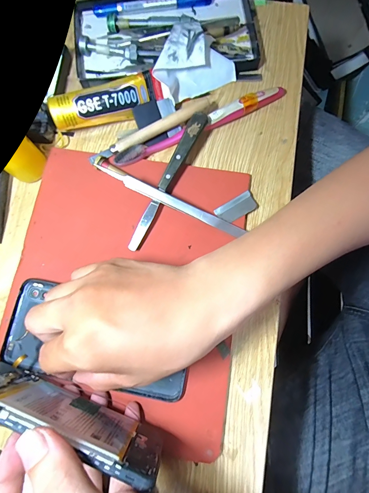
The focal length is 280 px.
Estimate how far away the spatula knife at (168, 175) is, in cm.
26.2
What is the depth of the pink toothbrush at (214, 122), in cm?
27.9
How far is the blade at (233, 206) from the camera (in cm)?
26.6
